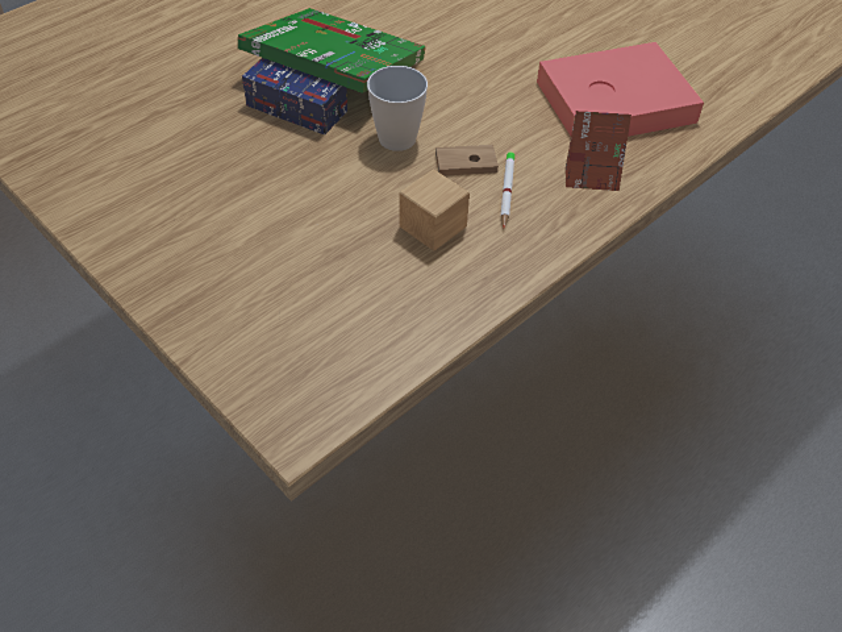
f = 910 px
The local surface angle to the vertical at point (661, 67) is 90 degrees.
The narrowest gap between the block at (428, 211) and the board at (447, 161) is 47 millimetres.
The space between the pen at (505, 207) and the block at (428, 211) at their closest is 38 millimetres.
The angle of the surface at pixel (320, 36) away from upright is 73 degrees.
